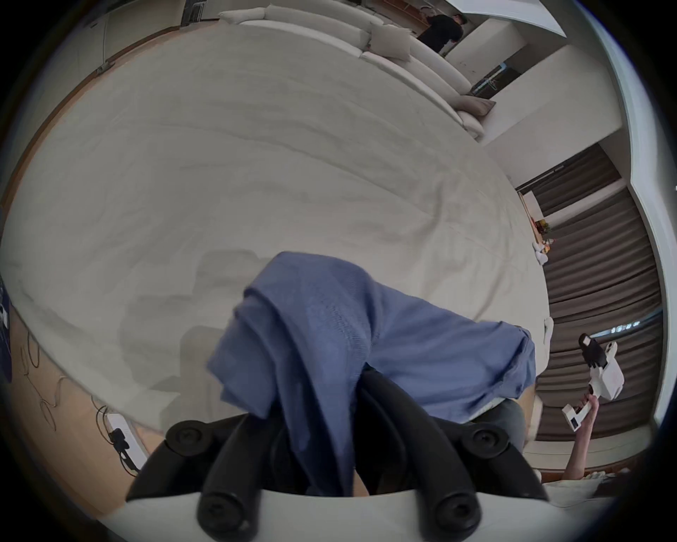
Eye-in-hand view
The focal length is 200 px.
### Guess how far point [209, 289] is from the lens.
14.1 cm

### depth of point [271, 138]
20.1 cm

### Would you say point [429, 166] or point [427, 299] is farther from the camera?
point [429, 166]

